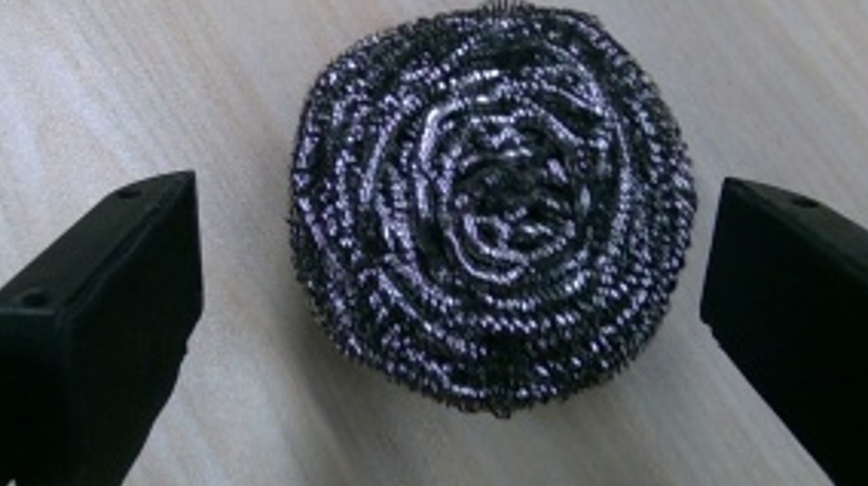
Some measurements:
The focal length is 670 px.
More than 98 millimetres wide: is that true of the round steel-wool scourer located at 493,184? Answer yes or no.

no

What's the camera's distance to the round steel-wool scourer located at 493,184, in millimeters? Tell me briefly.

Estimated at 85 millimetres.

